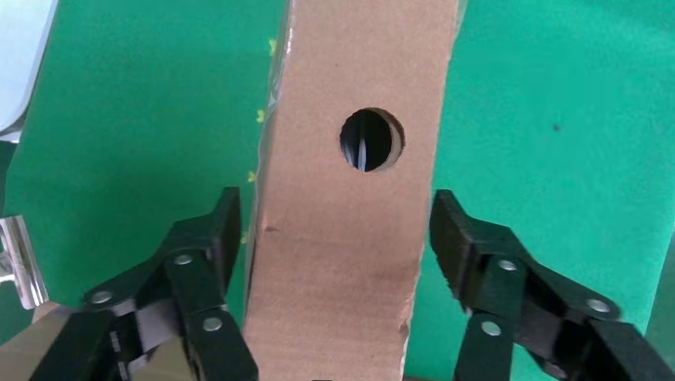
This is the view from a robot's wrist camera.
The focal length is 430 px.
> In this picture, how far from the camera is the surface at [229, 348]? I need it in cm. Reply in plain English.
Roughly 8.2 cm from the viewpoint.
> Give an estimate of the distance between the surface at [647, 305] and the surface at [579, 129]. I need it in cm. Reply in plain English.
They're about 17.9 cm apart.
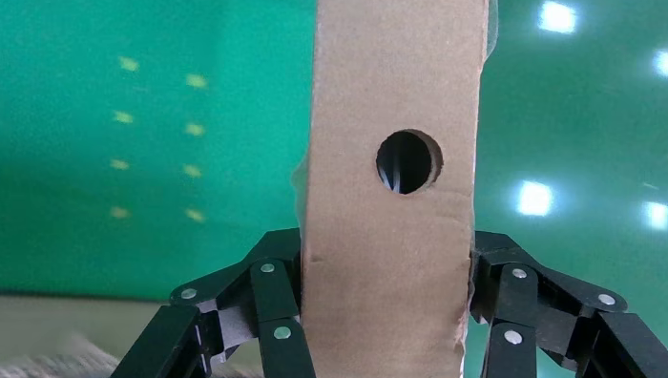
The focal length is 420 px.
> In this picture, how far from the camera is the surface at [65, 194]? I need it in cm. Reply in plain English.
Roughly 40.7 cm from the viewpoint.
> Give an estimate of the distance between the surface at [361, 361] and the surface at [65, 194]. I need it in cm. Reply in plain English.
They're about 39.1 cm apart.
